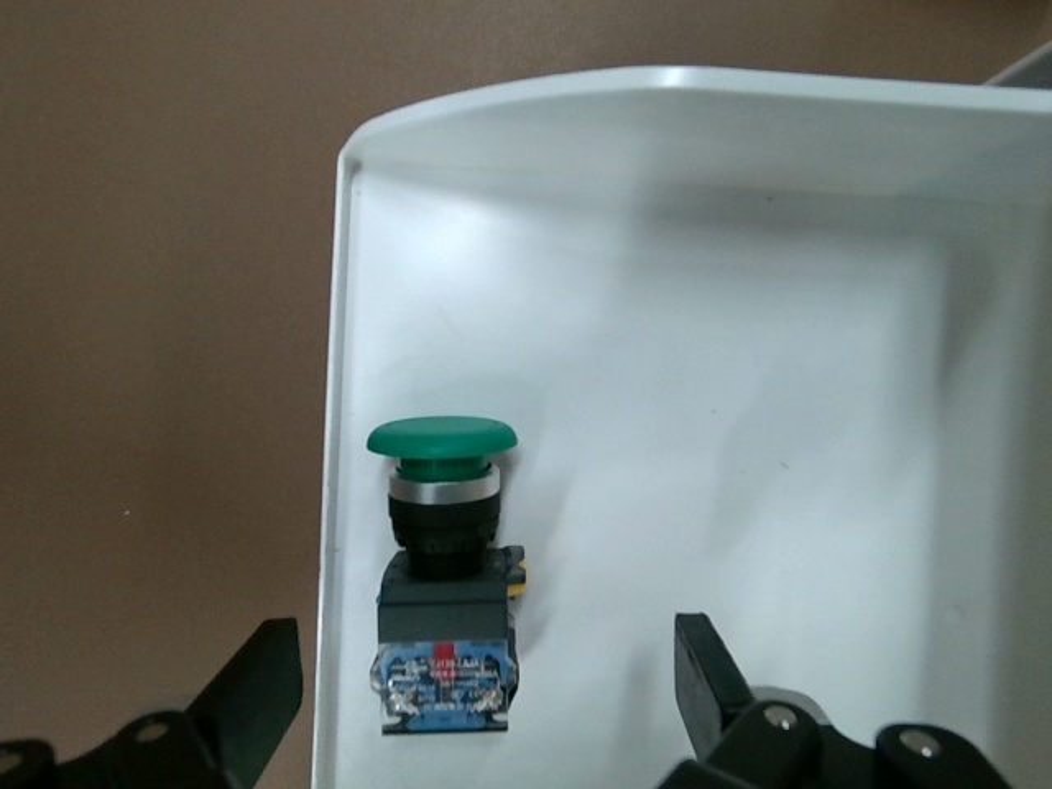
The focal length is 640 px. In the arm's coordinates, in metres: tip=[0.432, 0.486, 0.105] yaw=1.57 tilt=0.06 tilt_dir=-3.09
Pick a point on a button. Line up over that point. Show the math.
Button: pixel (439, 567)
Where the gripper would land: (492, 596)
Error right in the picture ≈ -0.016 m
Error up in the picture ≈ 0.007 m
Picture right, in the arm's axes = (cos(yaw), sin(yaw)) = (cos(1.57), sin(1.57)) = (0.001, 1.000)
Picture up, in the arm's axes = (-sin(yaw), cos(yaw)) = (-1.000, 0.001)
Move = error right * picture right + error up * picture up = -0.016 * (0.001, 1.000) + 0.007 * (-1.000, 0.001) = (-0.007, -0.016) m
Target = tip + move = (0.432, 0.486) + (-0.007, -0.016) = (0.425, 0.470) m
Distance to move = sqrt((-0.007)^2 + (-0.016)^2) = 0.017 m
Lined up to begin with (within 0.02 m)? 0.017 < 0.02, so yes
